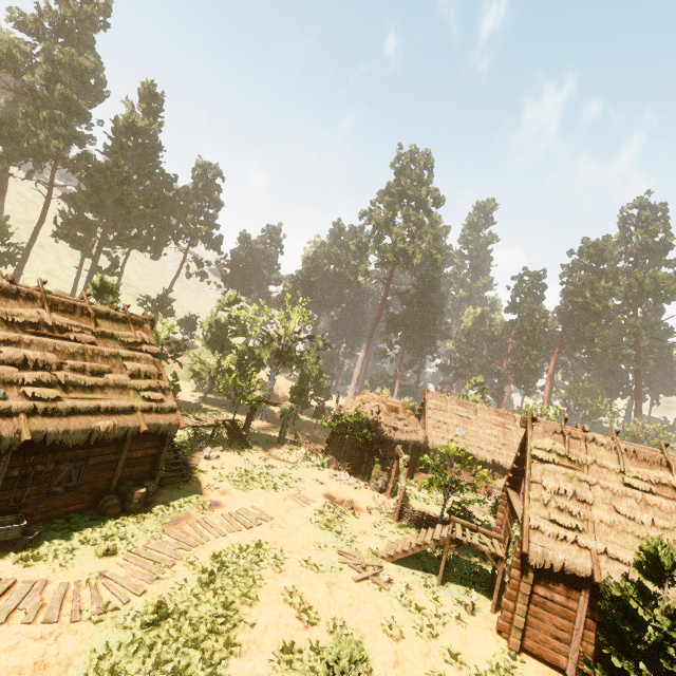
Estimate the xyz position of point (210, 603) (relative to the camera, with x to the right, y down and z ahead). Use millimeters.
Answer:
(-3883, 8105, 10312)

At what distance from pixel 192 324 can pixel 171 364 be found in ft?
29.8

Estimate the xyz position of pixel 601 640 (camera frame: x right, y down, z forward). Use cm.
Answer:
(780, 895, 1000)

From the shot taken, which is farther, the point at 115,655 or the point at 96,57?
the point at 96,57

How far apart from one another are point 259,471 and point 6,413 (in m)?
13.9

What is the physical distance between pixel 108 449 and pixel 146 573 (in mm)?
5088

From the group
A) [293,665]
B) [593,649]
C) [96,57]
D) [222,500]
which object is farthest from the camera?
[96,57]

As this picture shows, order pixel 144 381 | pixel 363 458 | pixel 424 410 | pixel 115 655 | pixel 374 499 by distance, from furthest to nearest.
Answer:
pixel 424 410 → pixel 363 458 → pixel 374 499 → pixel 144 381 → pixel 115 655

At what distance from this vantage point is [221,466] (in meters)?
20.5

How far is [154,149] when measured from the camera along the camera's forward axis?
45.8m

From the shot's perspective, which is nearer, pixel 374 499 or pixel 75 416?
pixel 75 416

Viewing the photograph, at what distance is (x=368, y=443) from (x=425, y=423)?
9.13 m

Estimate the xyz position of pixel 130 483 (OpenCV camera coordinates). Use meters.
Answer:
(-8.84, 6.19, 14.40)

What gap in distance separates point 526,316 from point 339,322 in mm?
38874

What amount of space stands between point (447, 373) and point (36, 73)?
7880 centimetres

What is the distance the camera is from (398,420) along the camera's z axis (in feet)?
97.6

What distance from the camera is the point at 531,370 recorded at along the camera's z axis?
211 feet

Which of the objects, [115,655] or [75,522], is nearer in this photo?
[115,655]

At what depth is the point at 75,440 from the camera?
1192 centimetres

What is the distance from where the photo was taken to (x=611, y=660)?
10.3m

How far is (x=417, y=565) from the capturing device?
1531 centimetres

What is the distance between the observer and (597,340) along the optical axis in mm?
60219

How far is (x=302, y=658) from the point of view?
31.5ft
